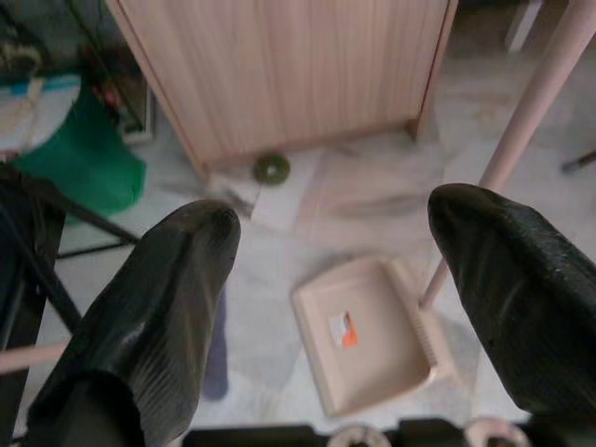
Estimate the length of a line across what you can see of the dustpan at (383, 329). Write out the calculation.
Physical size ≈ 25.9 cm
Edge pixels: (306, 352), (435, 314)
Apparent size = √((435 − 306)² + (352 − 314)²) = 134 px
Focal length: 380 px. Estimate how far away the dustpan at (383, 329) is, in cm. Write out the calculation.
Depth = focal length × physical size ÷ apparent size = 380 × 25.9 ÷ 134 = 73.4 cm
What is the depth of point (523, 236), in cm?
6.8
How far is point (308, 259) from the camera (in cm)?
85.8
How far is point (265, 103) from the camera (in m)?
0.802
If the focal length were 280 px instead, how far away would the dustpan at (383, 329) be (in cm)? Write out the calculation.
Depth = focal length × physical size ÷ apparent size = 280 × 25.9 ÷ 134 = 54.1 cm
